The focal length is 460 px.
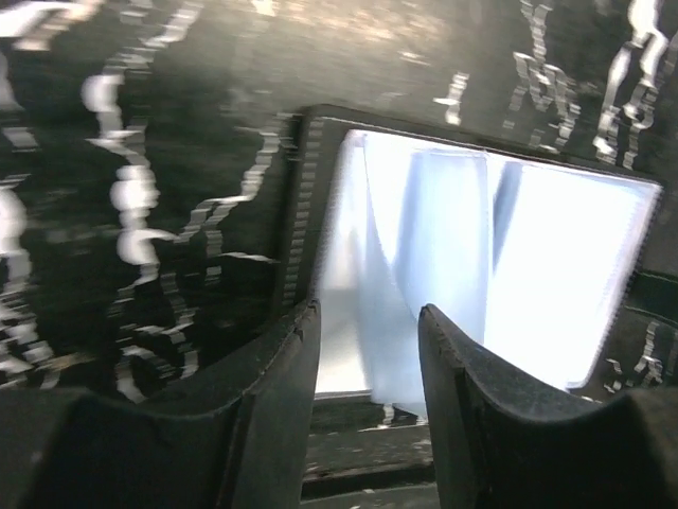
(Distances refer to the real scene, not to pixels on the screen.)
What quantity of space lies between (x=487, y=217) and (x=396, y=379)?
6.9cm

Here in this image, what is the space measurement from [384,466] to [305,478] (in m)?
0.036

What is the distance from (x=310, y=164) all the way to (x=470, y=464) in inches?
3.82

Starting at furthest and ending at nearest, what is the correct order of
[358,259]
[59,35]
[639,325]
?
[639,325] > [358,259] > [59,35]

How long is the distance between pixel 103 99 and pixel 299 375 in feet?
0.283

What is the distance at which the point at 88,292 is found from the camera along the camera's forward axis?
13.8cm

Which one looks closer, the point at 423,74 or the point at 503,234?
the point at 423,74

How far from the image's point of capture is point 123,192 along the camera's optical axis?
131 mm

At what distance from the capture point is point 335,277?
156mm

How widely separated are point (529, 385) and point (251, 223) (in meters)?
0.094

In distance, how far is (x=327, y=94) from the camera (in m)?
0.136

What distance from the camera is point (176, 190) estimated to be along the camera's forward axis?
0.440 ft

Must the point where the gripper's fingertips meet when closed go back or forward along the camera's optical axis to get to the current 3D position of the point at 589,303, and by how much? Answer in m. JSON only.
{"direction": "forward", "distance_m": 0.044}

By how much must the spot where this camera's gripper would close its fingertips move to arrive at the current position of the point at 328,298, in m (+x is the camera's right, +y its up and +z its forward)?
(-0.012, 0.004, 0.009)

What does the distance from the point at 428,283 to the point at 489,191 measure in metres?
0.039

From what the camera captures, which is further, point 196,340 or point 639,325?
point 639,325

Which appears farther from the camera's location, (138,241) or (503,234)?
(503,234)

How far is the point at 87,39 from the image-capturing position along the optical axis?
11.7cm

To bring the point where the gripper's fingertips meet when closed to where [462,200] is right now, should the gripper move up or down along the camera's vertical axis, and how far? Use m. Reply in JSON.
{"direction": "up", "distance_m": 0.038}

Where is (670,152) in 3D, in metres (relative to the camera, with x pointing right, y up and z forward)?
(0.138, 0.043, 0.180)

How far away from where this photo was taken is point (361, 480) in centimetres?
20.2

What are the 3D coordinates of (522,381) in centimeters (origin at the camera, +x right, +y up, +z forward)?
(3.4, -2.3, 8.1)

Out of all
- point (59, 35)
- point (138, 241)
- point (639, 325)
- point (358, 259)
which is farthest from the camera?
point (639, 325)

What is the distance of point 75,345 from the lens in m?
0.142

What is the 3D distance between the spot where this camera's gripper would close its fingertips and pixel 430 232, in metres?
0.036

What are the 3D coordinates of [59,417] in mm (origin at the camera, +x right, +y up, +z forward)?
(-20, -12, 34)

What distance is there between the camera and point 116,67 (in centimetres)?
12.0
